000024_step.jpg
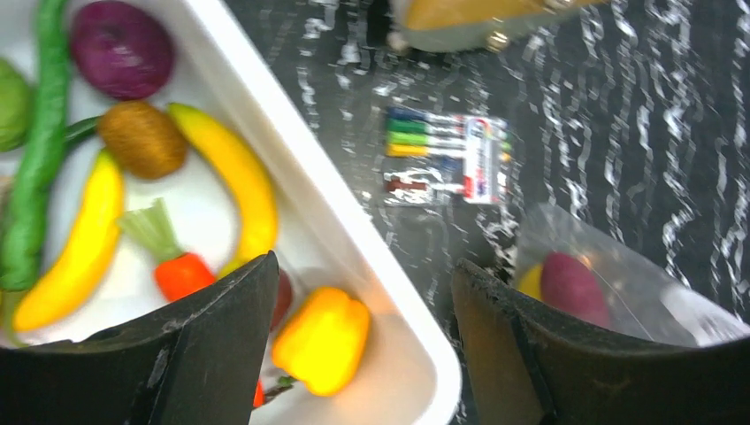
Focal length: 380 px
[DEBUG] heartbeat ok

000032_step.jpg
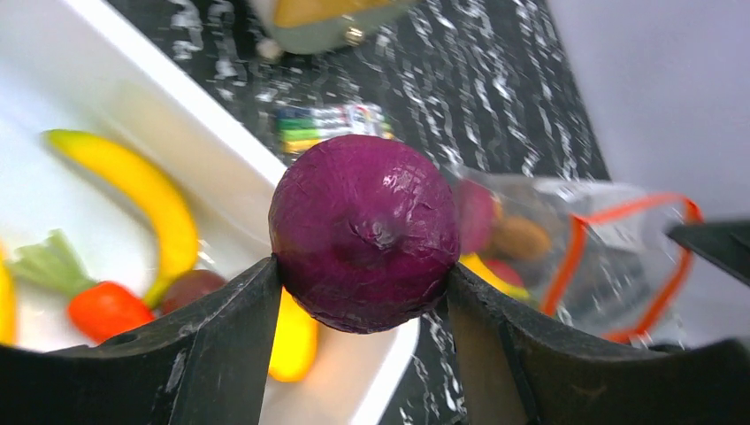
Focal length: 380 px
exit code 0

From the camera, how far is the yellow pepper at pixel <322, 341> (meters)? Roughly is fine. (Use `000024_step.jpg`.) About 0.31 metres.
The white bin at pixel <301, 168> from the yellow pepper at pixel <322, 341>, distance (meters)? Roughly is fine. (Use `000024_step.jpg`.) About 0.15 metres.
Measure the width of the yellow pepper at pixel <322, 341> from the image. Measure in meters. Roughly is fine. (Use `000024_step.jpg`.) About 0.07 metres.
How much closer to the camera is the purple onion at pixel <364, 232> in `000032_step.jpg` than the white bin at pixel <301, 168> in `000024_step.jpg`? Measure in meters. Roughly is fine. 0.11 metres.
